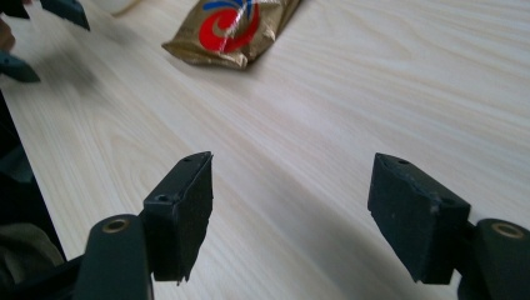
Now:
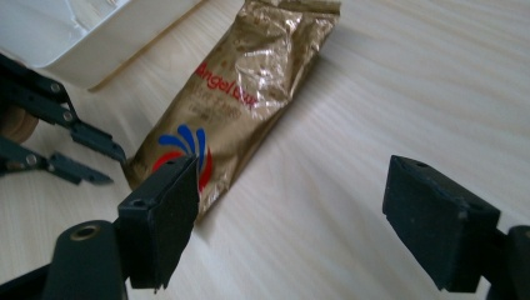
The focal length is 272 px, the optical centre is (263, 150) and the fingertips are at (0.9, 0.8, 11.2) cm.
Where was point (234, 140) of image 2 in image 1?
out of view
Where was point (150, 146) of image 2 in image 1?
[195, 13]
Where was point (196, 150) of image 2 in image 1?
[244, 2]
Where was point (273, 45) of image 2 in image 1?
out of view
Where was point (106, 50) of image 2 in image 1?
out of view
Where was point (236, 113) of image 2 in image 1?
out of view
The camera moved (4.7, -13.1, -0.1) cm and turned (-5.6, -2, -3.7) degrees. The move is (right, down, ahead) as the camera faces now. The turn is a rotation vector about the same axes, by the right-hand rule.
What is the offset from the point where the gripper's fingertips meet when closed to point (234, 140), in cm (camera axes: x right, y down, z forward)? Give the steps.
Match in image 1: out of view, so can't triangulate
Depth ~ 19.2 cm
Right of the camera = (x - centre x) * depth / focal length = (234 - 263) * 19.2 / 272 = -2.0 cm
Down from the camera = (y - centre y) * depth / focal length = (140 - 150) * 19.2 / 272 = -0.7 cm
From the fingertips = (right, down, depth) - fingertips = (-2.0, -0.7, 19.2) - (0.9, 0.8, 11.2) = (-2.9, -1.5, 8.0) cm
If I closed now, would that point be between the fingertips? no
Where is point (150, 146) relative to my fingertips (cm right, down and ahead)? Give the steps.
Match in image 1: (195, 13)
Lens distortion: small
Without the rotation = (195, 13) rotated by (5.6, 2, 3.7) degrees = (212, -25)
Parallax in y = -25 - 146 = -171 px
Pixels from centre = -25 - 150 = -175 px
Depth = (focal length * move down - pixels from centre * move ahead) / parallax = (272 * (-13.1) - (-175) * (-0.1)) / (-171) = (-3563.2 - 17.5) / (-171) = -3580.7 / (-171) = 20.9 cm
Right of the camera = (x - centre x) * depth / focal length = (150 - 263) * 20.9 / 272 = -8.7 cm
Down from the camera = (y - centre y) * depth / focal length = (146 - 150) * 20.9 / 272 = -0.3 cm
From the fingertips = (right, down, depth) - fingertips = (-8.7, -0.3, 20.9) - (0.9, 0.8, 11.2) = (-9.6, -1.1, 9.7) cm
If I closed now, would that point be between the fingertips? no
